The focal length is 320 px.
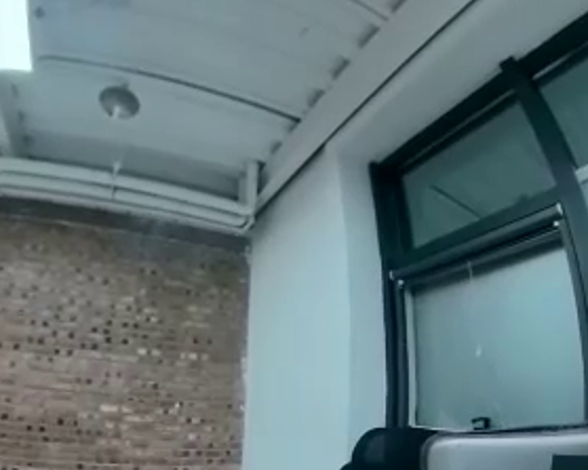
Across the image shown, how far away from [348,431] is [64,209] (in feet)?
7.358

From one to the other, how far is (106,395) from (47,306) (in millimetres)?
702

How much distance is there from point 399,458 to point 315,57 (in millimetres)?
1776

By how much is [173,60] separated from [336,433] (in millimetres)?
1974

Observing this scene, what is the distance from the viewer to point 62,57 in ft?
4.502

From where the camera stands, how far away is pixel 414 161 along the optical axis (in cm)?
187.7

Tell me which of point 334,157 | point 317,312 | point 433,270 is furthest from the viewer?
point 334,157

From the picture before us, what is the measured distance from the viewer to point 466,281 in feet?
4.484

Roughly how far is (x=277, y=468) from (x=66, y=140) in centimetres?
252.7

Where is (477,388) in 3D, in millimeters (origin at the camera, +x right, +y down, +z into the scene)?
(769, 557, 1154)

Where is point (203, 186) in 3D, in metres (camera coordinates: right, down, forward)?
(-0.675, -0.391, 2.444)

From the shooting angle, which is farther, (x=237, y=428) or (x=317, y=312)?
(x=237, y=428)

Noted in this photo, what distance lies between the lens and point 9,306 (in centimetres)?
144.0

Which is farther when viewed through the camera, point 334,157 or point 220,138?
point 220,138

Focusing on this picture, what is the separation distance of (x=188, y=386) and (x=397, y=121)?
1.993 m

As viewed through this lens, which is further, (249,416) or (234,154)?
(234,154)

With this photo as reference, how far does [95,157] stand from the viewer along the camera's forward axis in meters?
2.060

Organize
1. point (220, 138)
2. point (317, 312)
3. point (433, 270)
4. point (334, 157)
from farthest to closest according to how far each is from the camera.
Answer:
point (220, 138), point (334, 157), point (317, 312), point (433, 270)

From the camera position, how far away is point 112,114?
1.326 m

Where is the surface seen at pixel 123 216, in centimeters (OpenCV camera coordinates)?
(-121.0, -19.2, 213.7)

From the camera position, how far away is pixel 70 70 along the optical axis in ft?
4.757

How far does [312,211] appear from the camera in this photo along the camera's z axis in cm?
193.4

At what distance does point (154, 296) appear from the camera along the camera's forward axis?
2014 millimetres
